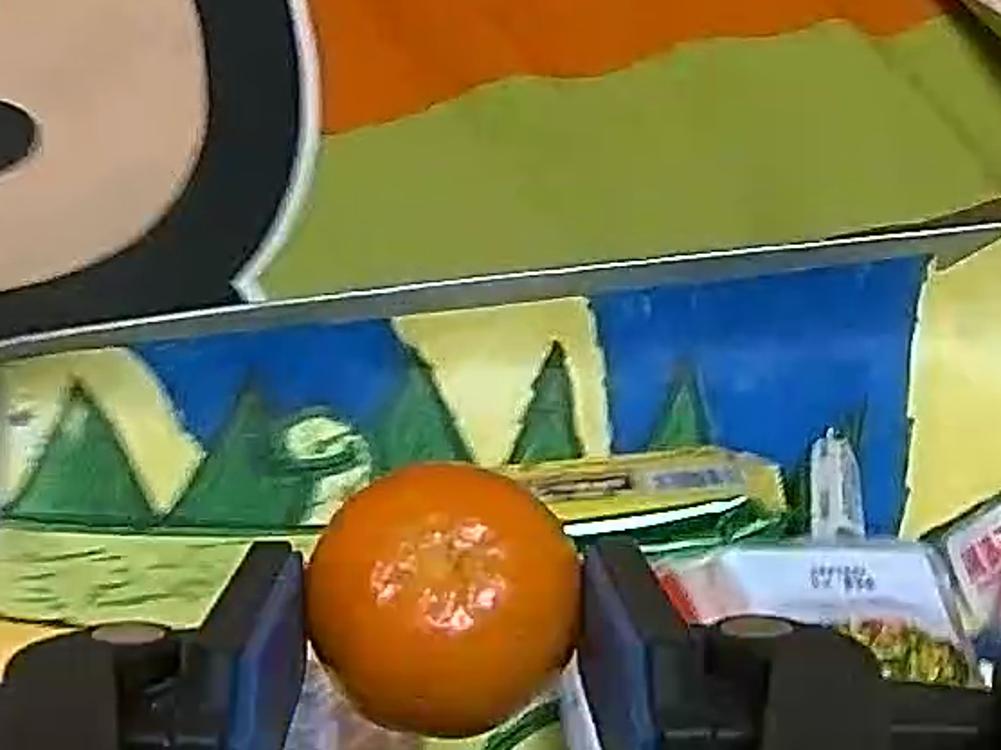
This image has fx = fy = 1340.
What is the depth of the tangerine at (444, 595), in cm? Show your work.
Physical size ≈ 3.2 cm
Endpoints: (444, 463), (444, 740)
Apparent size = 740 - 463 = 277 px
Depth = focal length · physical size / apparent size = 1340 · 3.2 / 277 = 15.5 cm
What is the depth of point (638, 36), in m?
0.43
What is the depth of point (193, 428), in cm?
36.6
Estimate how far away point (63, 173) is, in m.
0.42
